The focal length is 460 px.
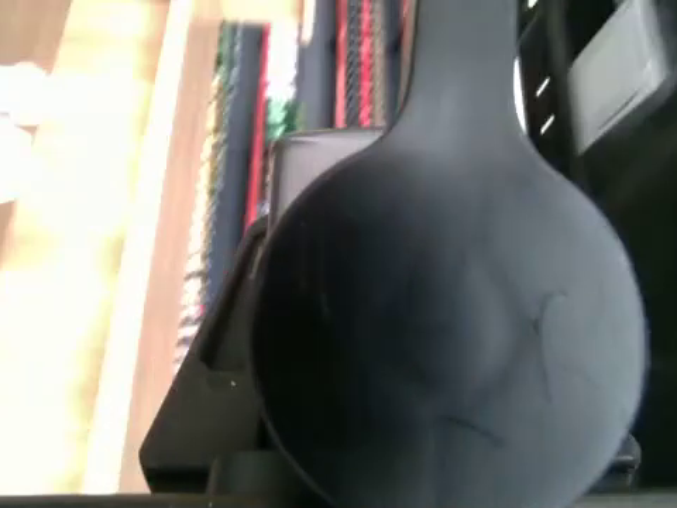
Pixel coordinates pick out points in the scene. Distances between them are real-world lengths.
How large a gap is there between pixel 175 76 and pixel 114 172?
169 millimetres

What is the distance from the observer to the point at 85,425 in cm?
55.2

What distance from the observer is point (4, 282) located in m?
0.581

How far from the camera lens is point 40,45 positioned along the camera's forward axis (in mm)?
634

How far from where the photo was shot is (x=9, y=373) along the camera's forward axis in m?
0.557

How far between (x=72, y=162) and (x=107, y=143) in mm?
56

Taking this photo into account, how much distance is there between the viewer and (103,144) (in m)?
0.651

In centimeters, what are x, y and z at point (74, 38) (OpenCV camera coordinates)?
(-41.2, -33.6, 69.1)

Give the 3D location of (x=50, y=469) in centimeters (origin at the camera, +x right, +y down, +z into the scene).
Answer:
(-34.9, 26.0, 53.6)

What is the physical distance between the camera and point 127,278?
553 mm

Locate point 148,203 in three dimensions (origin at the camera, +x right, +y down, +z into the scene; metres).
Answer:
(-0.237, -0.063, 0.563)

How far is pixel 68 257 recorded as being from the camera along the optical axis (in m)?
0.603

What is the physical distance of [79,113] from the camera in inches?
25.94

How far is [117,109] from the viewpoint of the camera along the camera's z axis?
0.668 m

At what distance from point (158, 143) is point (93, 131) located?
6.37 inches

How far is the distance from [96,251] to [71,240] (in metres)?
0.040
